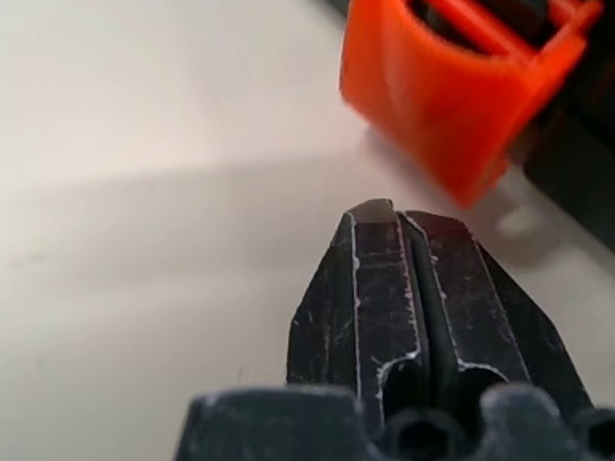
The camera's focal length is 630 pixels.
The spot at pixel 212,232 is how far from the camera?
about 11.5 cm
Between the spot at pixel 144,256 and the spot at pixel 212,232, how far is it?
about 1.2 cm
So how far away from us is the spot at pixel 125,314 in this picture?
about 11.0 cm
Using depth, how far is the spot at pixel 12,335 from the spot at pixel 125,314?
about 1.9 cm
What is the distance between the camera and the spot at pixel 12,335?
about 11.0 cm
